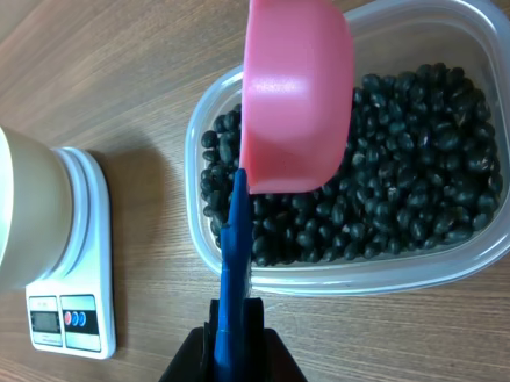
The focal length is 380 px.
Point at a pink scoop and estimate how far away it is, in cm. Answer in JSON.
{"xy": [297, 85], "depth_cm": 12.0}
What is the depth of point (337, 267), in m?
0.169
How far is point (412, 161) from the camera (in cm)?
18.4
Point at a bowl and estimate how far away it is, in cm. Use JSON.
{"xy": [15, 214], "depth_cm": 29.4}
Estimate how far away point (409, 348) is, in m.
0.205
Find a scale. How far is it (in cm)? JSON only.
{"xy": [70, 295], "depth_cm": 38.0}
